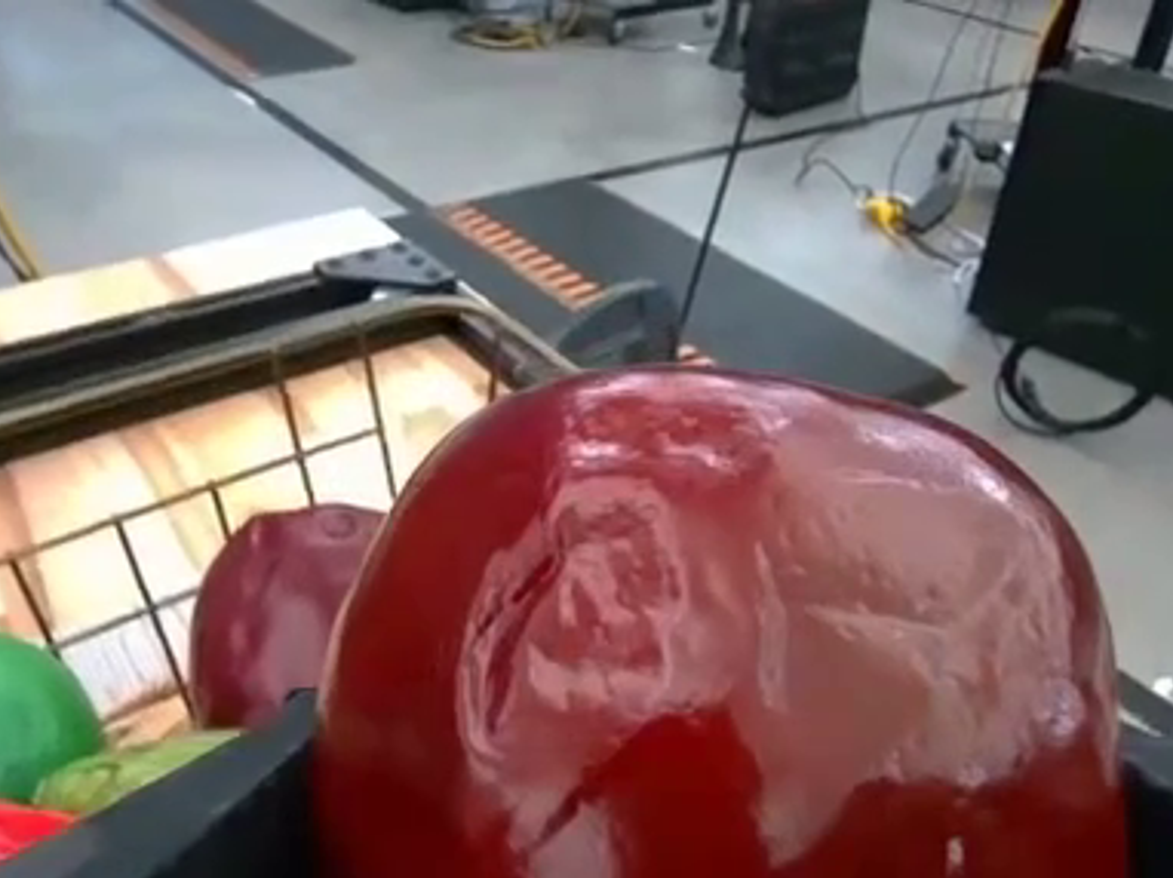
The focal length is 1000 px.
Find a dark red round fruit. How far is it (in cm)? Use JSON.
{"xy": [717, 722], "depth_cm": 6.8}
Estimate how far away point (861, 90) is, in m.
3.725
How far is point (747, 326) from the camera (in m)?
2.313
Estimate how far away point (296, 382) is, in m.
0.508
